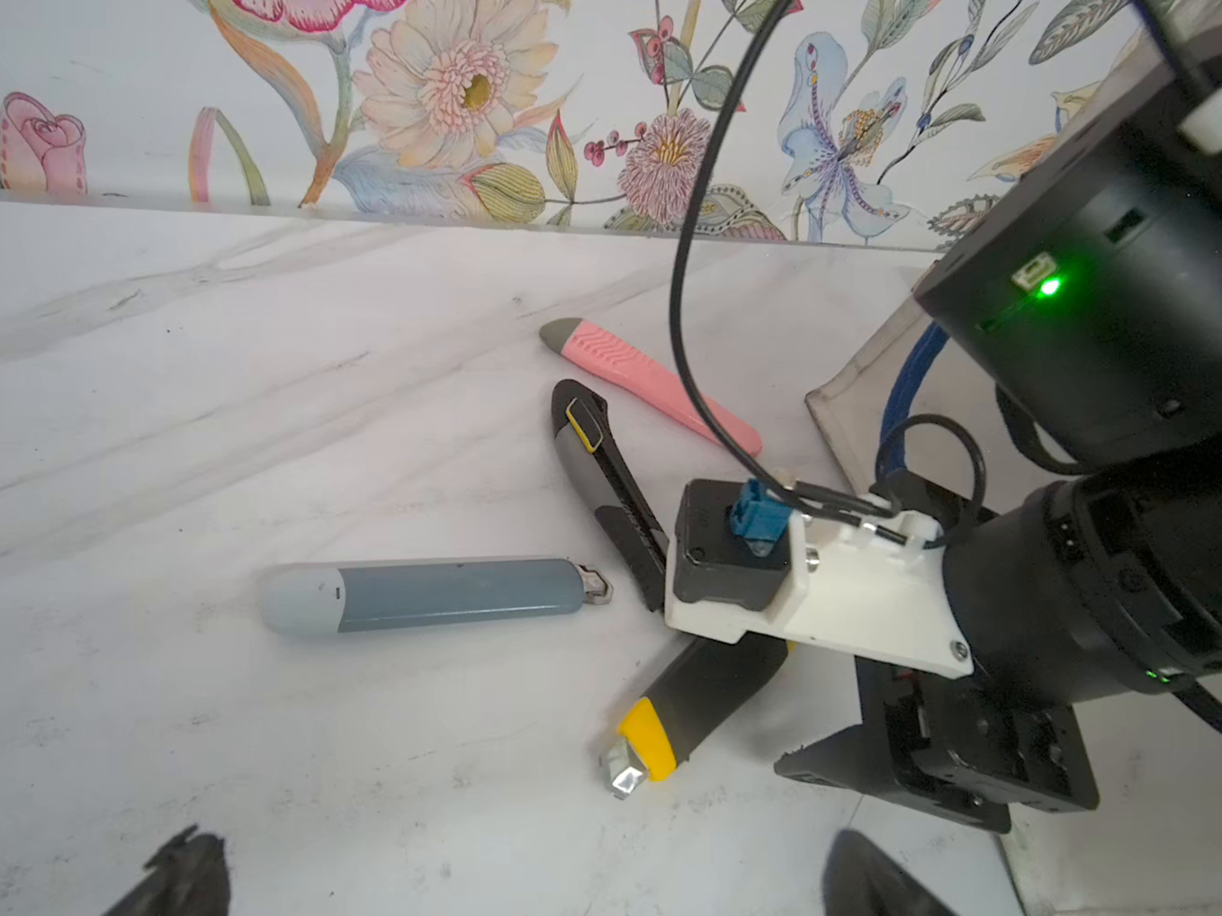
1. which one closer to camera, the grey-blue cutter at (x=449, y=595) or the black-and-grey cutter at (x=599, y=476)?
The grey-blue cutter is closer to the camera.
2. With the gripper opened to 10 mm, will the grey-blue cutter at (x=449, y=595) fit between the fingers? (Y/N)
N
3. Need to know how long the grey-blue cutter at (x=449, y=595) is before moving on. (Unit: millimeters) No need to be exact.
around 163 mm
4. Report the depth value at the pink cutter at (x=648, y=382). (Unit: millimeters) No need to be exact.
The depth is 389 mm.
